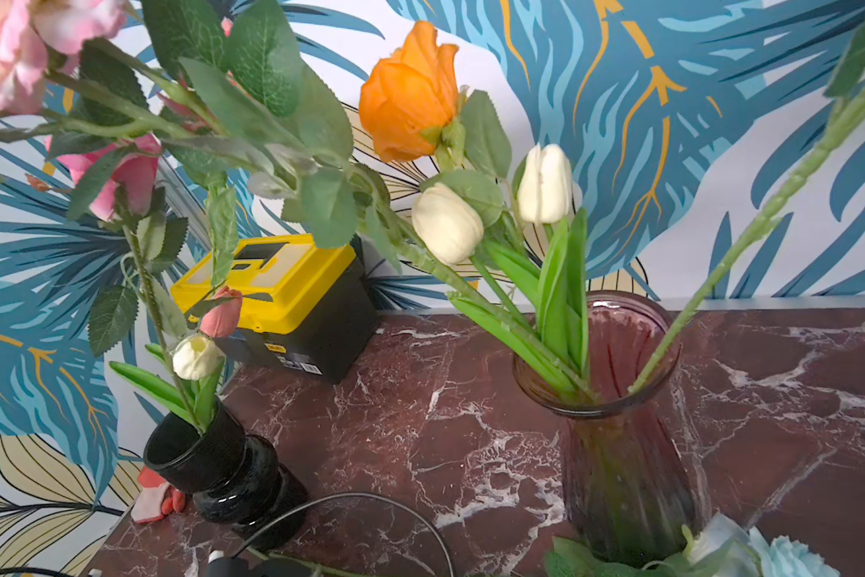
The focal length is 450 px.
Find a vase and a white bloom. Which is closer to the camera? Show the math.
Vase: pixel (624, 479), depth ≈ 31.6 cm
White bloom: pixel (444, 218), depth ≈ 25.9 cm
Depths: 25.9 < 31.6
Closer to the camera: white bloom
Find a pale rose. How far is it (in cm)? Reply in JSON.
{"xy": [2, 5], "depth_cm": 13.1}
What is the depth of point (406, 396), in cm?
64.1
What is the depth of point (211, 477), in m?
0.473
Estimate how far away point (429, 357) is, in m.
0.678
